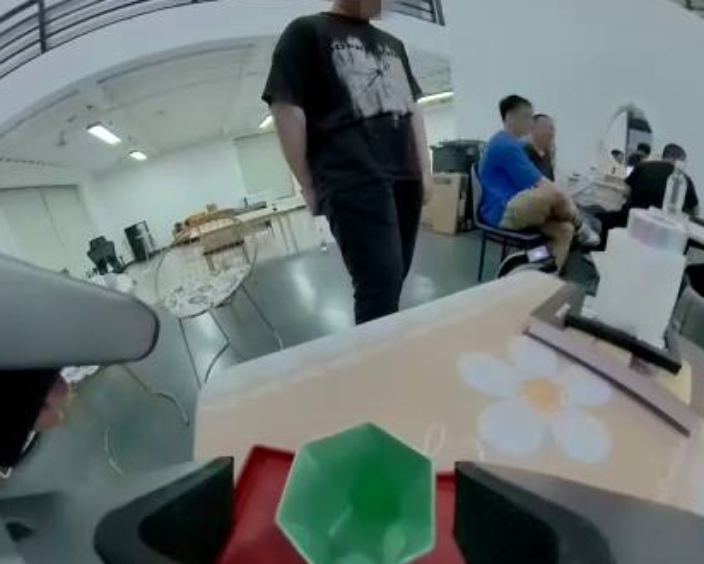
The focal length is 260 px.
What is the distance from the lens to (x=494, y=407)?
0.20 metres

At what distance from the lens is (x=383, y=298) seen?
79.4cm

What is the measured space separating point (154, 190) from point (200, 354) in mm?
4269

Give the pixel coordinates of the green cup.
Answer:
(357, 501)

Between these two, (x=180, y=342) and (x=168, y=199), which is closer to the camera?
(x=180, y=342)

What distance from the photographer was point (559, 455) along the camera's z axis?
0.488ft

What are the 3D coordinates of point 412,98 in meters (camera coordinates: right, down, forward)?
(0.185, -0.568, 0.727)

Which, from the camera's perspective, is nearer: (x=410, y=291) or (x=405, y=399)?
(x=405, y=399)

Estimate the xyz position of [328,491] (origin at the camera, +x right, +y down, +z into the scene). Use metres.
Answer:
(-0.012, 0.111, 0.109)

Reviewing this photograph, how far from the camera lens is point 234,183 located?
15.153 feet

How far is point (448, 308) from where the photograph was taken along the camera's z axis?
0.37m

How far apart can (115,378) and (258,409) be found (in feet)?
6.56

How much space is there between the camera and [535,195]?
126.9 centimetres

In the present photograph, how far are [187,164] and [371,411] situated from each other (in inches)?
215.32

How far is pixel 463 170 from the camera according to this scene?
2.60 metres

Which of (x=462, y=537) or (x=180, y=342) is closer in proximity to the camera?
(x=462, y=537)

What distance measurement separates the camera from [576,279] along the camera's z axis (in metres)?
1.66

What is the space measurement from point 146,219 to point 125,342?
18.466 ft
